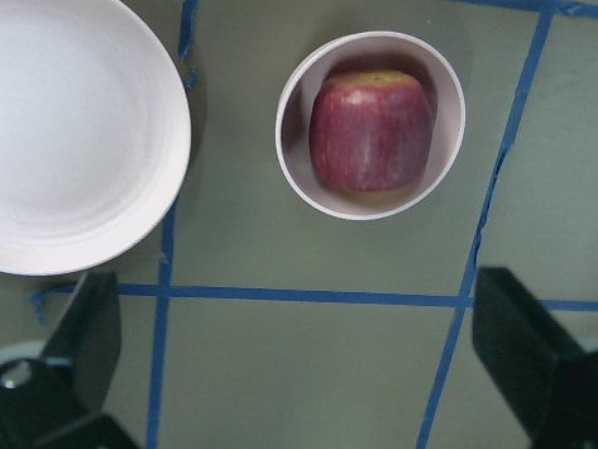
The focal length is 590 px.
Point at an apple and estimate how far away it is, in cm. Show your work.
Location: (372, 116)
Edge pixels: (310, 130), (431, 130)
Size in the image = 431 − 310 = 121 px
Physical size ≈ 7.4 cm
Depth = focal length × physical size ÷ size in the image = 590 × 7.4 ÷ 121 = 36.1 cm
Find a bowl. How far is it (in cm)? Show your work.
Location: (369, 49)
Edge pixels: (370, 32), (370, 219)
Size in the image = 219 − 32 = 187 px
Physical size ≈ 11.9 cm
Depth = focal length × physical size ÷ size in the image = 590 × 11.9 ÷ 187 = 37.5 cm
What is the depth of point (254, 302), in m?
0.457
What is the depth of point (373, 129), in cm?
34.9
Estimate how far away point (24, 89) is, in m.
0.374
